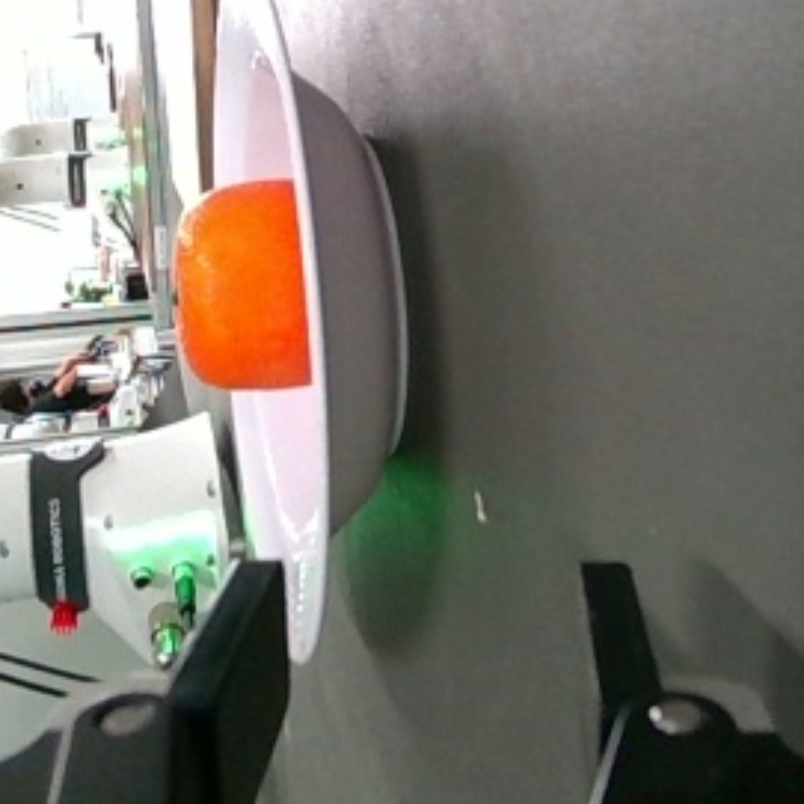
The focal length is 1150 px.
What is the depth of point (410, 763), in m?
0.358
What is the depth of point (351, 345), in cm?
28.4
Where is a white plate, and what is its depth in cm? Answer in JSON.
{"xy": [345, 218], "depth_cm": 29.5}
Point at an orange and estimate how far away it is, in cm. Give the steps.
Location: (241, 268)
Edges: (233, 186), (246, 387)
Size in pixels = √((246 - 233)² + (387 - 186)²) = 201 px
Actual size ≈ 6.0 cm
Depth = focal length × actual size / size in pixels = 1150 × 6.0 / 201 = 34.3 cm
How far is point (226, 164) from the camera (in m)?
0.431
